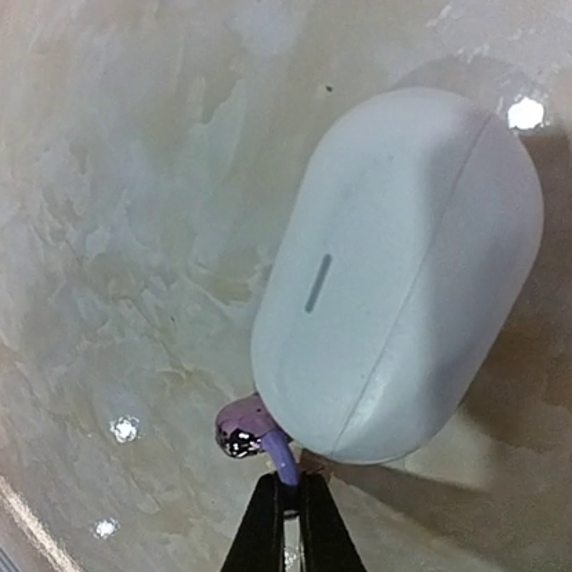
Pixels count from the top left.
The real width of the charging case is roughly 1.5 in.
